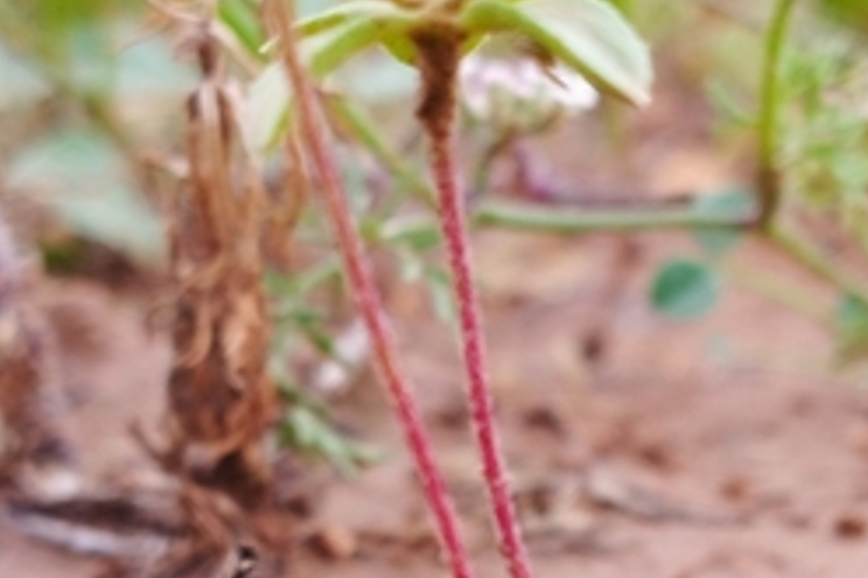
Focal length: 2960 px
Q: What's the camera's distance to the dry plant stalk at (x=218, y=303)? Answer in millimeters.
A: approx. 137 millimeters
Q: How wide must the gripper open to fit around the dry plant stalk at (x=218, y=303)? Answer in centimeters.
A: approx. 0.4 centimeters
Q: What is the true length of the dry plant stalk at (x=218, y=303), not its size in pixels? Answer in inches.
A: approx. 0.8 inches
